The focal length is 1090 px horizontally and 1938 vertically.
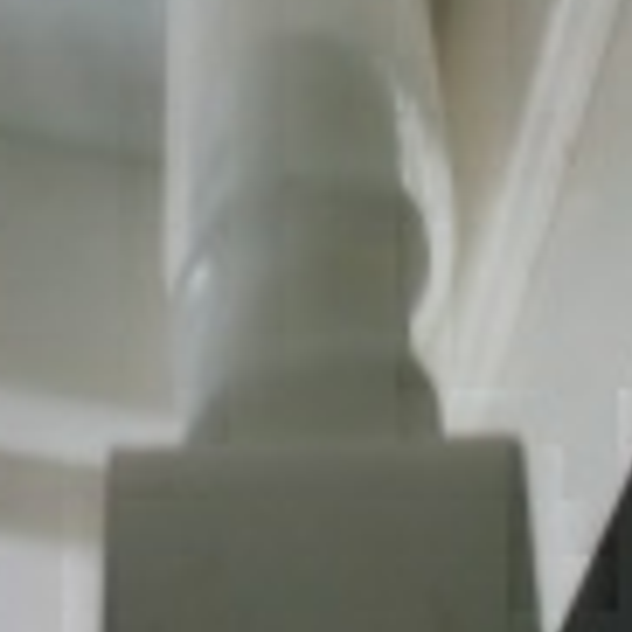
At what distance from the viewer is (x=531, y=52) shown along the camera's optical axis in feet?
0.394

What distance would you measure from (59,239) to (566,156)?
6.3 centimetres

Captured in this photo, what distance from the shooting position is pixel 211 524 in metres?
0.076

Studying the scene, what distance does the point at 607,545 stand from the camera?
191 millimetres

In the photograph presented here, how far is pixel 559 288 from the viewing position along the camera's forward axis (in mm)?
129

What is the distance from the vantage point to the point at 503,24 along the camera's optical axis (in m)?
0.126

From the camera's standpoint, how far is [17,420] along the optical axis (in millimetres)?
133

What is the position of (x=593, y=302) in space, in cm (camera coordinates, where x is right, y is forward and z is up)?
(3.2, 13.0, 0.1)

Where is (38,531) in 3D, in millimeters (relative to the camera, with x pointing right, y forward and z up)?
(-34, 135, -15)

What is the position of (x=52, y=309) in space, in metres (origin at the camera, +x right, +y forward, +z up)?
(-0.033, 0.136, 0.000)

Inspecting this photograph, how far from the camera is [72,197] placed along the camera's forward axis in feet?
0.466

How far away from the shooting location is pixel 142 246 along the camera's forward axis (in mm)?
142

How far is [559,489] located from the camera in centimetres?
14.3
